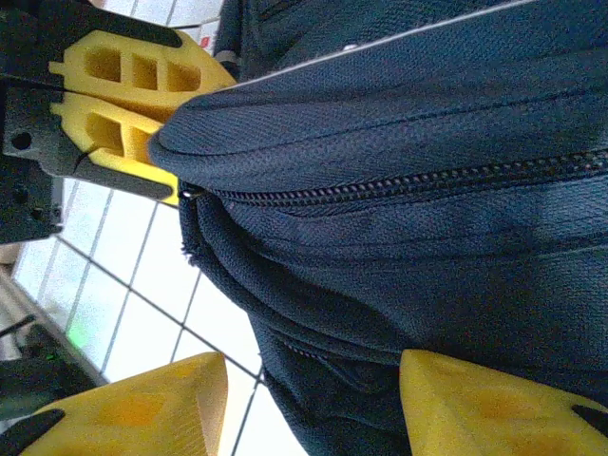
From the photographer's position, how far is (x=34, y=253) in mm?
555

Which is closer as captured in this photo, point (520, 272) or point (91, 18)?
point (520, 272)

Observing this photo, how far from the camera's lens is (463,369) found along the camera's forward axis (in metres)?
0.077

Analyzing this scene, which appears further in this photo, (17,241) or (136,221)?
(136,221)

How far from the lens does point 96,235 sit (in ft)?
1.523

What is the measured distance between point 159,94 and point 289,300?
3.14 inches

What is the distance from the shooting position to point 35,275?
54.2 centimetres

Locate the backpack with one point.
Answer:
(408, 190)

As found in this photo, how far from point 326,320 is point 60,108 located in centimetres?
10.4

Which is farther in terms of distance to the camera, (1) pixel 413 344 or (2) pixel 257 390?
(2) pixel 257 390

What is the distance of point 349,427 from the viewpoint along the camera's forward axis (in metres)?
0.108

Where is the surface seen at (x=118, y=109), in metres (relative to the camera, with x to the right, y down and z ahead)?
(-0.059, -0.039, 0.119)

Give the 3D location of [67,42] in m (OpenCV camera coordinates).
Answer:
(-0.072, -0.058, 0.114)

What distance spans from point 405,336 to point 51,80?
12.7 cm

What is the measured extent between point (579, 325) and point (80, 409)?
0.329 ft

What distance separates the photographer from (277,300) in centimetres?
10.4

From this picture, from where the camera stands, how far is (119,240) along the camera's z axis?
0.432 m

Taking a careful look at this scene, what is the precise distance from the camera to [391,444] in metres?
0.105
